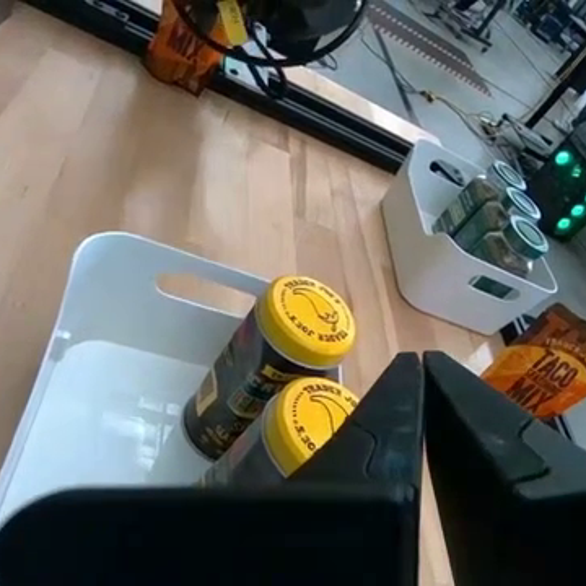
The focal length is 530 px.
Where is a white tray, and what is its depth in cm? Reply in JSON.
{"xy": [437, 269], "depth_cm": 47.4}
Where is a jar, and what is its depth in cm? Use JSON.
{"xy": [288, 344], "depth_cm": 23.6}
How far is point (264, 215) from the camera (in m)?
0.474
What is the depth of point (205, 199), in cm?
44.5
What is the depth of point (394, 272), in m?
0.530
